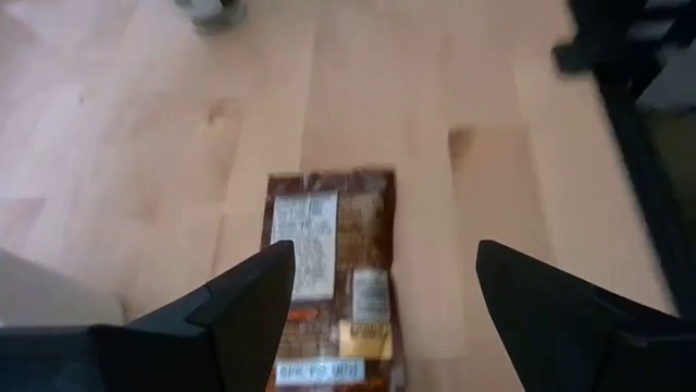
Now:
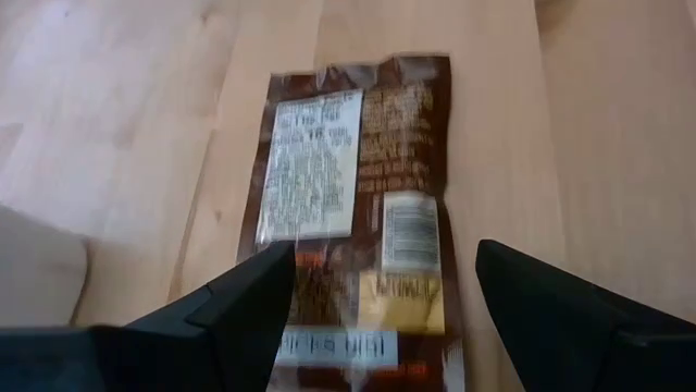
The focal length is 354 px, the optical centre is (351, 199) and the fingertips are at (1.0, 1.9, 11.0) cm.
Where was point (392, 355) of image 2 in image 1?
[360, 374]
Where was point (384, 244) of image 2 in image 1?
[354, 304]
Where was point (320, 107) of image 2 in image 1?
[307, 203]
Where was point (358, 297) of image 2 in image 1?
[337, 338]
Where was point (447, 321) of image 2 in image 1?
[393, 353]
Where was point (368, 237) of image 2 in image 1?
[344, 300]
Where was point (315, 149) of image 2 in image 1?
[306, 235]
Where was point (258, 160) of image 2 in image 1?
[263, 243]
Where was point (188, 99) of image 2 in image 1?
[201, 187]
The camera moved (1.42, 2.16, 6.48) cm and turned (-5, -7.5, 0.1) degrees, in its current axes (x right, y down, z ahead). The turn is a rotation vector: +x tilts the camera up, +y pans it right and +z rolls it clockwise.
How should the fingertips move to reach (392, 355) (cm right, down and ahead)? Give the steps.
Match in image 1: (360, 374)
Lens distortion: small
Without the rotation = (360, 374) rotated by (5, 7.5, -0.1) degrees = (406, 339)
Disparity in y = 339 - 355 = -16 px
Pixels from centre = 339 - 199 = 140 px
Depth = (focal length * move down - pixels from centre * move ahead) / disparity = (354 * 2.16 - 140 * 6.48) / (-16) = (764.64 - 907.2) / (-16) = -142.56 / (-16) = 8.9 cm
Right of the camera = (x - centre x) * depth / focal length = (392 - 351) * 8.9 / 354 = 1.0 cm
Down from the camera = (y - centre y) * depth / focal length = (355 - 199) * 8.9 / 354 = 3.9 cm
Offset = (right, down, depth) - fingertips = (1.0, 3.9, 8.9) - (1.0, 1.9, 11.0) = (0.0, 2.0, -2.1) cm
If I closed now, would that point be between the fingertips? maybe
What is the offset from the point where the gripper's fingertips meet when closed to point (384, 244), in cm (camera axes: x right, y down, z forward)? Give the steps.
Match in image 1: (354, 304)
Lens distortion: small
Without the rotation = (354, 304) rotated by (5, 7.5, -0.1) degrees = (400, 272)
Disparity in y = 272 - 244 = 28 px
Pixels from centre = 272 - 199 = 73 px
Depth = (focal length * move down - pixels from centre * move ahead) / disparity = (354 * 2.16 - 73 * 6.48) / 28 = (764.64 - 473.04) / 28 = 291.6 / 28 = 10.4 cm
Right of the camera = (x - centre x) * depth / focal length = (384 - 351) * 10.4 / 354 = 1.0 cm
Down from the camera = (y - centre y) * depth / focal length = (244 - 199) * 10.4 / 354 = 1.3 cm
Offset = (right, down, depth) - fingertips = (1.0, 1.3, 10.4) - (1.0, 1.9, 11.0) = (0.0, -0.6, -0.6) cm
If I closed now, would that point be between the fingertips? yes
